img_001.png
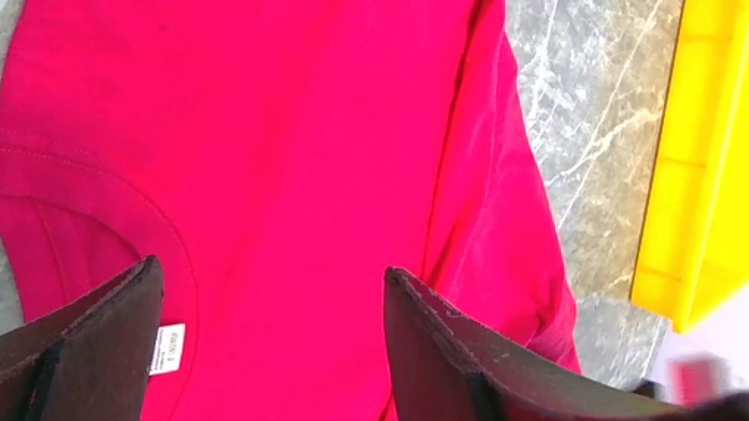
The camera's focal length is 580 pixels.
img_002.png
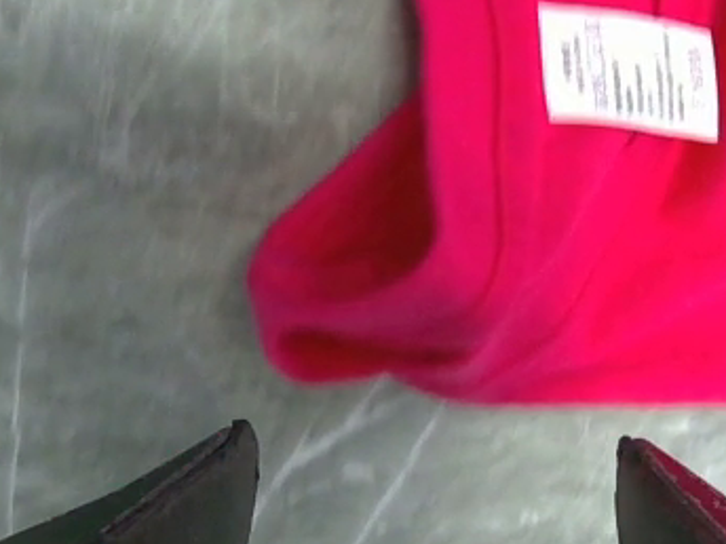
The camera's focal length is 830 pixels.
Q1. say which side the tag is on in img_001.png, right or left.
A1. Left.

